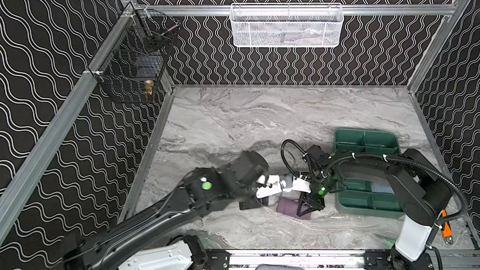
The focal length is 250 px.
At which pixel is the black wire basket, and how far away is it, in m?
(132, 64), 0.950 m
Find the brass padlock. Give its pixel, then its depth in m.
(148, 83), 0.835 m
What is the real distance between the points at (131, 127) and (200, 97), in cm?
32.4
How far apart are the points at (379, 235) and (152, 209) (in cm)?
69.3
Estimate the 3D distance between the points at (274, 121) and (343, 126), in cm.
29.8
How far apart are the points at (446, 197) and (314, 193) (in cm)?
36.8
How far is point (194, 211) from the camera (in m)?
0.458
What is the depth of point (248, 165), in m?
0.519
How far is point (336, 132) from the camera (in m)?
0.966
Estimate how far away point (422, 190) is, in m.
0.493
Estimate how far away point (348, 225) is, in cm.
83.4
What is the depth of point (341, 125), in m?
1.094
